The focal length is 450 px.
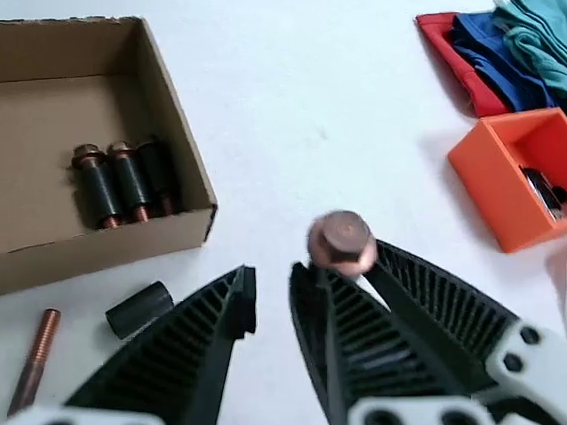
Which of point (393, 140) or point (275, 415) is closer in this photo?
point (275, 415)

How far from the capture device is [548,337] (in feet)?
0.45

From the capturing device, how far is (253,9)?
1.469ft

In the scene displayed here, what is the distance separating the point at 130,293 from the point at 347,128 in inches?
9.08

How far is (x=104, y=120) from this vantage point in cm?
33.4

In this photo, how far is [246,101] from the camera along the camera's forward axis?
1.253 ft

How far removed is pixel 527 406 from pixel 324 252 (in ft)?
0.23

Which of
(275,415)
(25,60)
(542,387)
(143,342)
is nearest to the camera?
(143,342)

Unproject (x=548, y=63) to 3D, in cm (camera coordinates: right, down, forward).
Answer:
(24.4, -13.7, 41.7)

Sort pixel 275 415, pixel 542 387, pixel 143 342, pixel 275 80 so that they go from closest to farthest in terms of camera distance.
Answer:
pixel 143 342 → pixel 542 387 → pixel 275 415 → pixel 275 80

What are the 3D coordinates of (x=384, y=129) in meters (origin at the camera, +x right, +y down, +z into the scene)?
(0.092, -0.076, 0.412)

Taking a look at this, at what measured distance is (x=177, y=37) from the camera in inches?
15.63

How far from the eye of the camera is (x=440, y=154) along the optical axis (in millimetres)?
417

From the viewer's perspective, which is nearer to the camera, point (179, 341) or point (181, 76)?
point (179, 341)

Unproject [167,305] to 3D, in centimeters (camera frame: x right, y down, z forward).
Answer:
(-6.9, 5.5, 26.9)

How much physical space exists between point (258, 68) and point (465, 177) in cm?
20.8

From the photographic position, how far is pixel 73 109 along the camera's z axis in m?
0.33

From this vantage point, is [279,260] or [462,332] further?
[279,260]

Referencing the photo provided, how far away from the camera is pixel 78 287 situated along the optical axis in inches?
10.57

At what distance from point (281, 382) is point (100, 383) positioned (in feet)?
0.67

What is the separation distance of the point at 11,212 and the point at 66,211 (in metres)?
0.03

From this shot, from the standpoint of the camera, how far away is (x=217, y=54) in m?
0.40
